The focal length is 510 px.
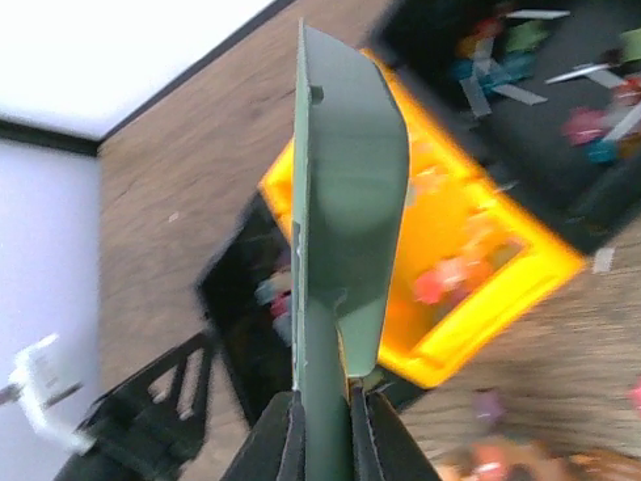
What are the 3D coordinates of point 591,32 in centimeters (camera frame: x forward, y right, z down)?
(29.9, 16.0, -12.3)

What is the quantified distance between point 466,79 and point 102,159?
2.047ft

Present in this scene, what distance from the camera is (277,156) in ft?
1.615

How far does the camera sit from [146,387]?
0.332 metres

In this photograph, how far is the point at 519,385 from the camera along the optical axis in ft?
1.026

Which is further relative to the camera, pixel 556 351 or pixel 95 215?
pixel 95 215

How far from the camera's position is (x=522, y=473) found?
0.258 metres

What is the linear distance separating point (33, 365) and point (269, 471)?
32.2 cm

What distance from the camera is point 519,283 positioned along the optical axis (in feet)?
0.913

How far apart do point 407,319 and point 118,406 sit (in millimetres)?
196

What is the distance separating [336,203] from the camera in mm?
107

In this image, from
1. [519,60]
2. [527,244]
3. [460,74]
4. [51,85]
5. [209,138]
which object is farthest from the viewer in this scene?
[51,85]

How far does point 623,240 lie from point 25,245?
763 mm

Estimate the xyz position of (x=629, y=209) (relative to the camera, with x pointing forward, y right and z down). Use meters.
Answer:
(0.250, 0.152, -0.016)

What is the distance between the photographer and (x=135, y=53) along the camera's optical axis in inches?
24.12

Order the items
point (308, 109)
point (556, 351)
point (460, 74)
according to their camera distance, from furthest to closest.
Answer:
point (460, 74)
point (556, 351)
point (308, 109)

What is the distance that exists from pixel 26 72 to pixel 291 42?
36.4cm

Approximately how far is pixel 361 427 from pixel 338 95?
0.072m

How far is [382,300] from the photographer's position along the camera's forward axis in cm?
12.7

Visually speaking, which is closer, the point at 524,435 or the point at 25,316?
the point at 524,435

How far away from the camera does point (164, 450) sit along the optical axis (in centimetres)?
32.7

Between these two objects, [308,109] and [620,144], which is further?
[620,144]

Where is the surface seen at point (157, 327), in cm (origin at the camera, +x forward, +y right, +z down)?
(62.4, -19.8, 10.6)
